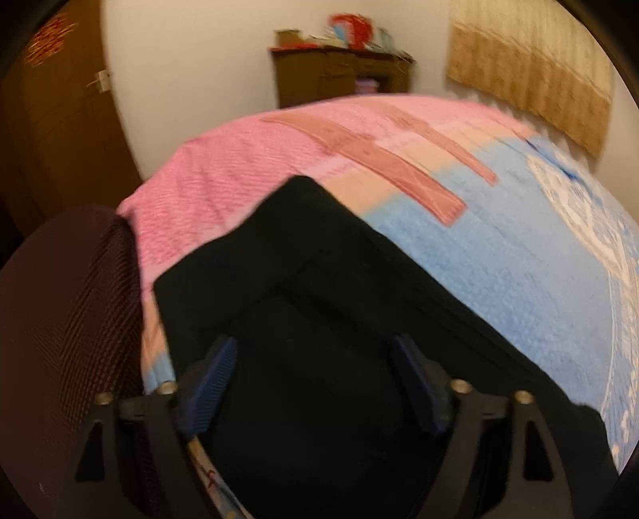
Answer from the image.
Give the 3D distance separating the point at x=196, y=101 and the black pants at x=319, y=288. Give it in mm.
1844 millimeters.
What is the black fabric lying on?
The black fabric is lying on the colourful bed cover.
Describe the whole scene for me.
A two-fingered gripper is held over a bed with a black garment or cloth spread on it, and the bed cover is pink, orange and blue. A dark chair back is at the left, with a brown door beyond it. At the back of the room, a brown desk holds assorted items, and a tan and cream curtain hangs on the right.
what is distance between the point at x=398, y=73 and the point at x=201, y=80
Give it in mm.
1589 millimeters.
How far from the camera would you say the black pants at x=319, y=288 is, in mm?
120 millimeters.
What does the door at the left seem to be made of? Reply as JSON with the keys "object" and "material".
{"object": "door", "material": "wood"}
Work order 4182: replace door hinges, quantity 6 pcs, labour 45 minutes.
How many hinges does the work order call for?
The work order calls for 6 pcs.
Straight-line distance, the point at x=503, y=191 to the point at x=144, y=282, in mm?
345 millimeters.
